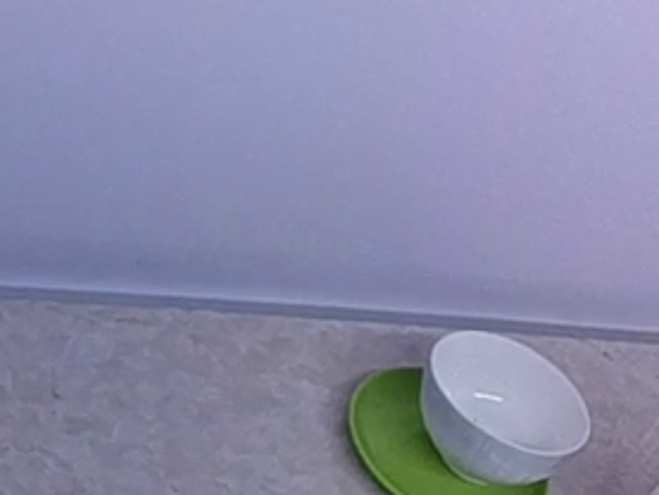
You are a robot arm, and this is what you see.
For this image, determine the depth of the surface at (398, 465).
53.6 cm.
how far between the surface at (34, 282) and the surface at (398, 465)
29.7 cm.
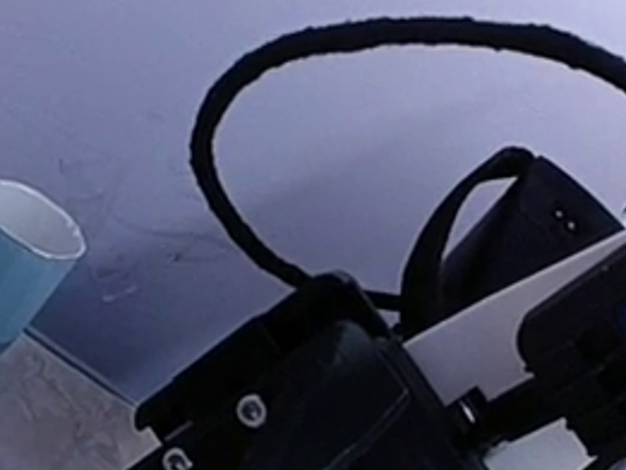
For this image, determine the depth of the surface at (480, 392).
19.2 cm.
how far between the surface at (77, 29) and the surface at (329, 121)
21.4 cm.
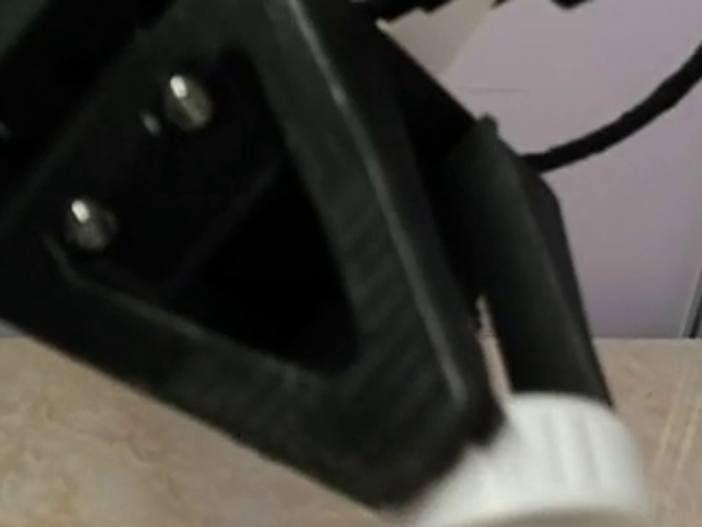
For this image, determine the depth of the surface at (372, 499).
11.1 cm.
how far between the surface at (372, 499) and the surface at (5, 130)
8.1 cm.
